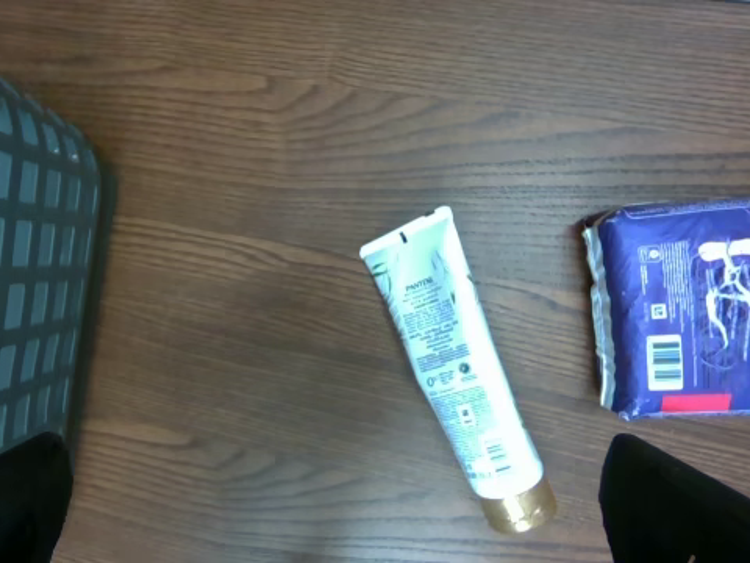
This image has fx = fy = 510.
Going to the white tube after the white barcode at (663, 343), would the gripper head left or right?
left

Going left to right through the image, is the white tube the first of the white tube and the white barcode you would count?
yes

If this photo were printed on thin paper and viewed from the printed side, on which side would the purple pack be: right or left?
right

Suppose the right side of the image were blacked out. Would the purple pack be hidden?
yes

